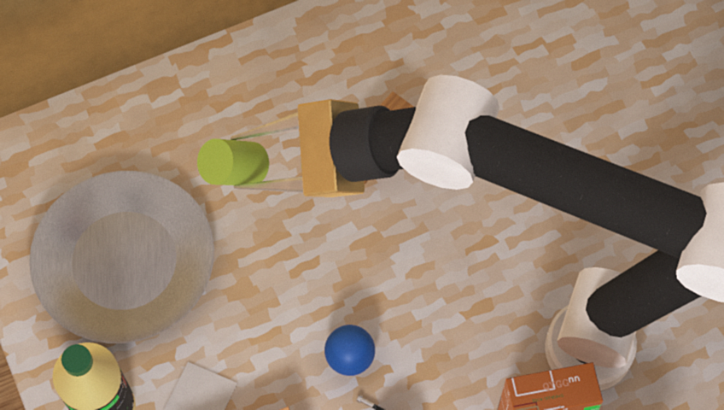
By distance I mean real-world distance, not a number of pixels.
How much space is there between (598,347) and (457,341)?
0.20 meters

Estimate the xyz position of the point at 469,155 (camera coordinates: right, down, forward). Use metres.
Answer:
(0.099, -0.046, 1.440)

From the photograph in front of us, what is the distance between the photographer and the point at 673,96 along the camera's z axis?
1.87m

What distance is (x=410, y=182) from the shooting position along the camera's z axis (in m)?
1.83

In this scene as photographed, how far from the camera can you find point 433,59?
6.216ft

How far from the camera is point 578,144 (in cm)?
185.0

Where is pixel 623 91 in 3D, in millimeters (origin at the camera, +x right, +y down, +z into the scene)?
(316, -137, 1876)

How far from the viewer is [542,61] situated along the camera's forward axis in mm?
1892

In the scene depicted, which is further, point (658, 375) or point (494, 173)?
point (658, 375)

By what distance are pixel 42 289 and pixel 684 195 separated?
763 millimetres

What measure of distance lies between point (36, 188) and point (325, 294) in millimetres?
368

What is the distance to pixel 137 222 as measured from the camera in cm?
181.1

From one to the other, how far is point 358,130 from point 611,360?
14.97 inches

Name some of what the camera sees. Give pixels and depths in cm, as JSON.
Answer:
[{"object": "cylinder", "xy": [232, 162], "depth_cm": 158.1}, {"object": "plate", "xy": [121, 256], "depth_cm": 179.4}]

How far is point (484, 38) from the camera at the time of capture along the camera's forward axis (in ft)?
6.25

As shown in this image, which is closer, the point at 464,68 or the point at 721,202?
the point at 721,202

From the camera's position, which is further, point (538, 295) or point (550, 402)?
point (538, 295)

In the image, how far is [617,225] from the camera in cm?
139.1
